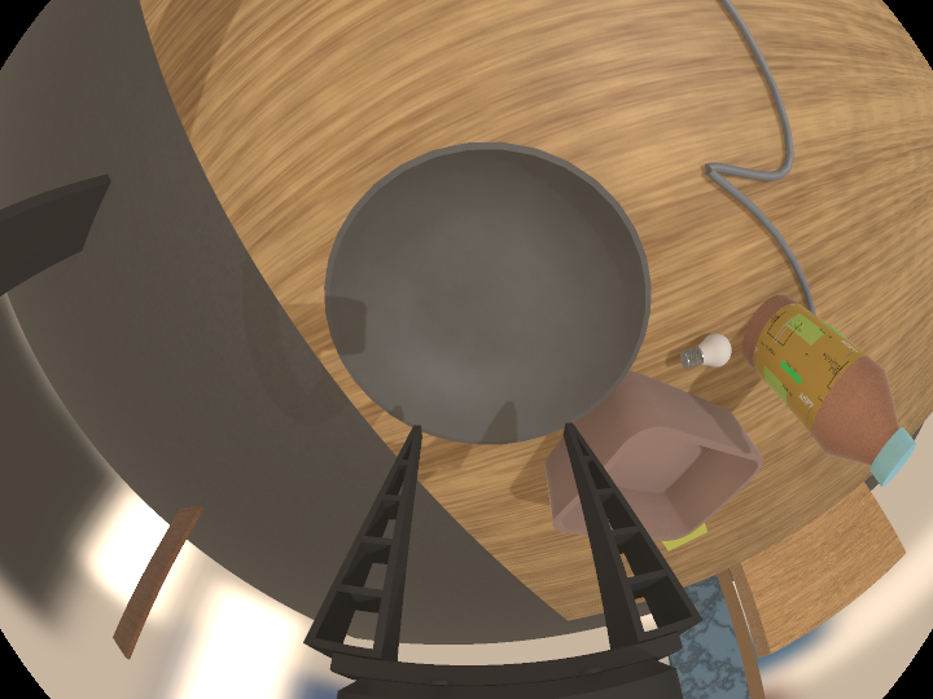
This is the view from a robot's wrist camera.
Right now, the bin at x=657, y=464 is 0.189 m from the gripper tips.
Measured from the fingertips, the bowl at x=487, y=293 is 0.074 m away.
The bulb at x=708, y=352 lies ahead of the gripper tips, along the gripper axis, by 0.042 m.
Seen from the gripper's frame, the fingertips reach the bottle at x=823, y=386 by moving 0.180 m to the right, 0.031 m up and 0.023 m back.
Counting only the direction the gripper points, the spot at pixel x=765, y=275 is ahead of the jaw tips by 0.056 m.
